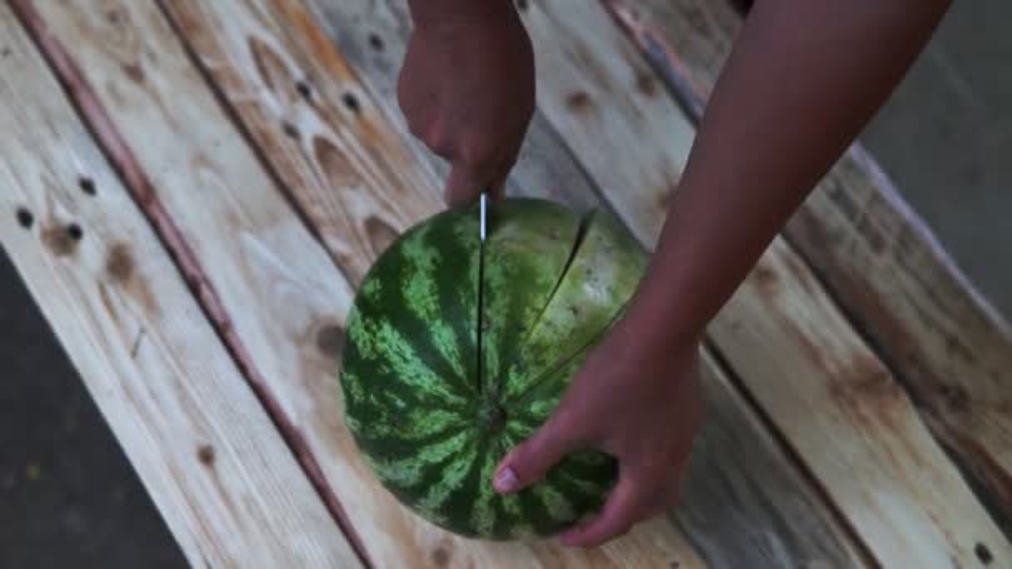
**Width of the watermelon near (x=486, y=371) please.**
Around 23.0 centimetres.

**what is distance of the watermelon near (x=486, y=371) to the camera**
Around 109.0 centimetres.

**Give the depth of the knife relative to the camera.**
Around 110.1 centimetres.

